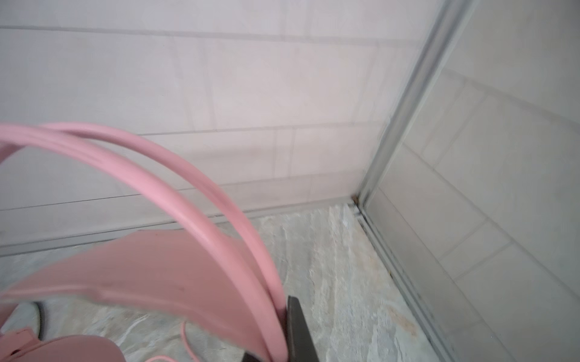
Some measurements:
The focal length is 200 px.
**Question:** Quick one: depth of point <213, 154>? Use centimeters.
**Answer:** 39.5 centimeters

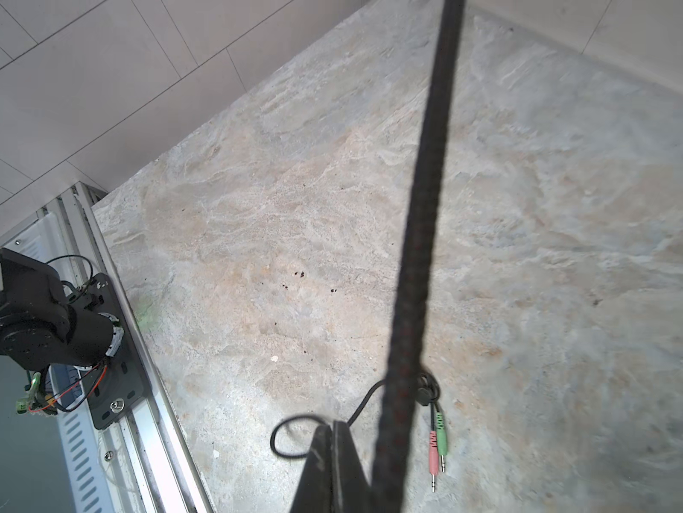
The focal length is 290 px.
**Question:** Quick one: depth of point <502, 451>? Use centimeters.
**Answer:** 26.3 centimeters

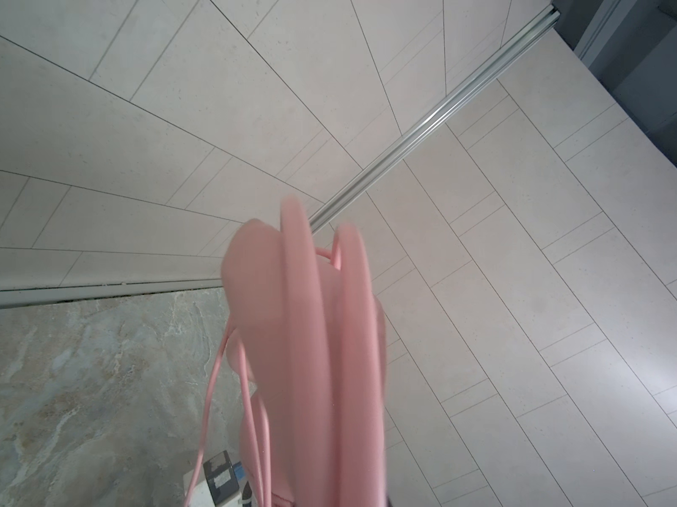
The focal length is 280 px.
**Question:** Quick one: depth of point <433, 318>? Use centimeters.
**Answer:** 71.0 centimeters

